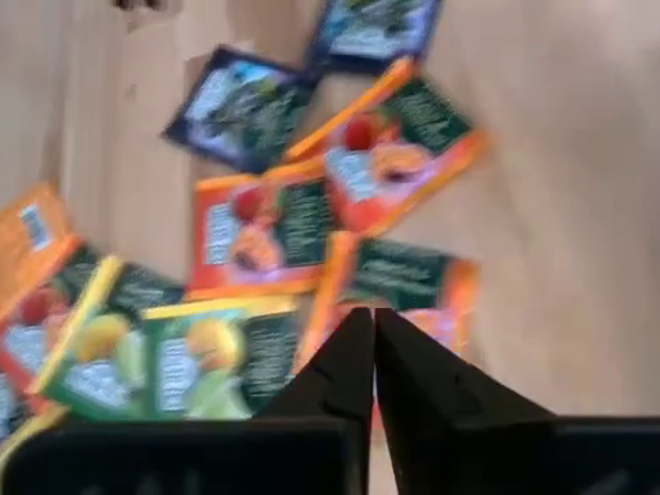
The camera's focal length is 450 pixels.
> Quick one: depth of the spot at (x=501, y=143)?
Approximately 8 in
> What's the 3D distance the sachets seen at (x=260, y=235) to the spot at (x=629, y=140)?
Approximately 7 in
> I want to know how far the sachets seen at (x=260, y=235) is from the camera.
Approximately 9 in
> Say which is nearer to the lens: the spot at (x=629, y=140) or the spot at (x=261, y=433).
The spot at (x=261, y=433)
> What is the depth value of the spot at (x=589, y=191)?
Approximately 7 in
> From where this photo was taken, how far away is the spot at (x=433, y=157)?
Approximately 8 in
